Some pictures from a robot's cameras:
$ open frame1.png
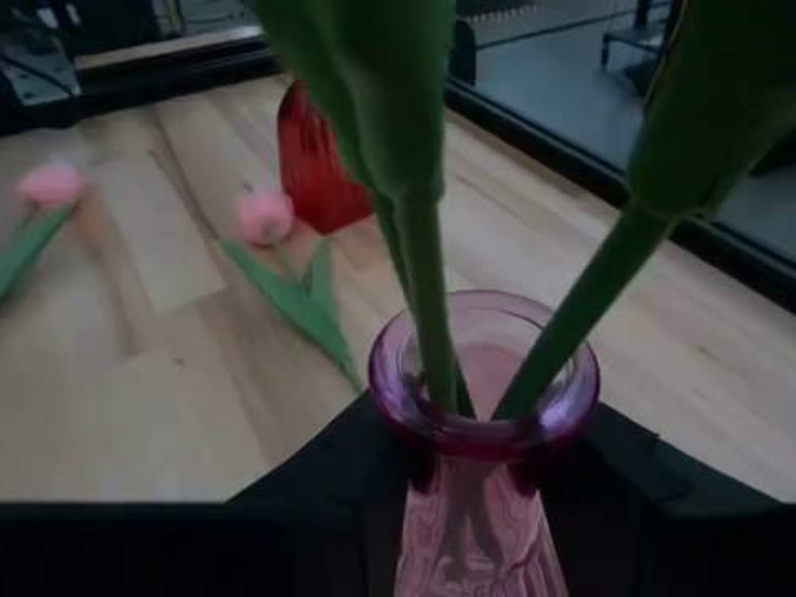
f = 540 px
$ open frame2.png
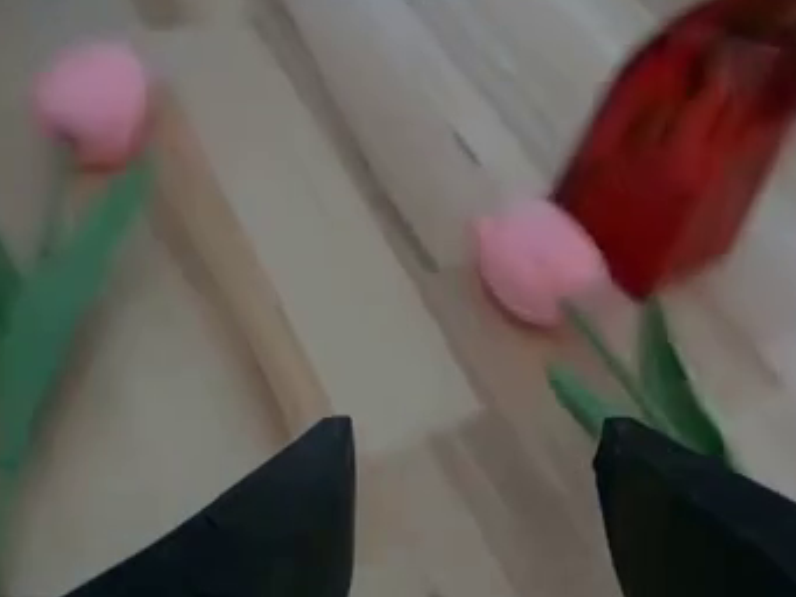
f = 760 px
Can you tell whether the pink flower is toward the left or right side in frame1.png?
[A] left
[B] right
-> A
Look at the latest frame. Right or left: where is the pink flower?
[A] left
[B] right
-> B
